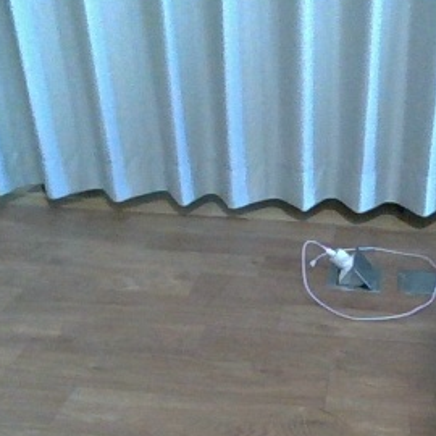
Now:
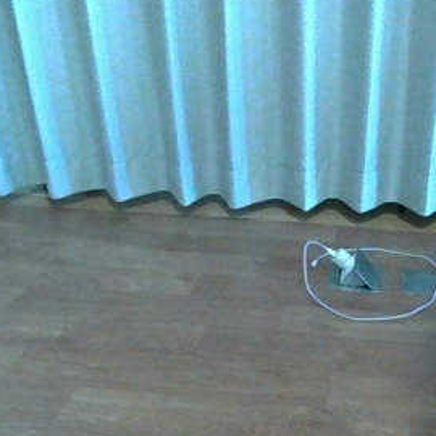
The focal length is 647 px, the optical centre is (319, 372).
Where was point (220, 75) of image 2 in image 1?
[219, 74]
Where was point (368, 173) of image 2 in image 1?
[367, 174]
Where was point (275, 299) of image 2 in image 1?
[273, 299]
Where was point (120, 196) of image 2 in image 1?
[118, 196]
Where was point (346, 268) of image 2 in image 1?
[345, 268]
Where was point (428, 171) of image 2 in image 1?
[427, 172]
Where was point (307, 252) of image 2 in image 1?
[306, 252]
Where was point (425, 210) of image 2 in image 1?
[424, 211]
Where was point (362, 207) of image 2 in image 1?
[361, 207]
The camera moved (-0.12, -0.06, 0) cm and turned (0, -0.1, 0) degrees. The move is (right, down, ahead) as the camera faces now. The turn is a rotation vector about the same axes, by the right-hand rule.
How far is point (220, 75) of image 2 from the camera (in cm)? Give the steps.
In image 1: (219, 74)
Lens distortion: small
With the camera's turn undone = (219, 74) rotated by (0, 0.1, 0) degrees = (220, 74)
Shift in y = 74 - 75 = -1 px, too small to triangulate
Depth by eye: about 156.6 cm
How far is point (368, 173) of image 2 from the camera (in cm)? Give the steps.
In image 1: (367, 174)
Lens distortion: small
With the camera's turn undone = (367, 174) rotated by (0, 0.1, 0) degrees = (368, 174)
Shift in y = 174 - 173 = 1 px, too small to triangulate
Depth by eye: about 168.8 cm
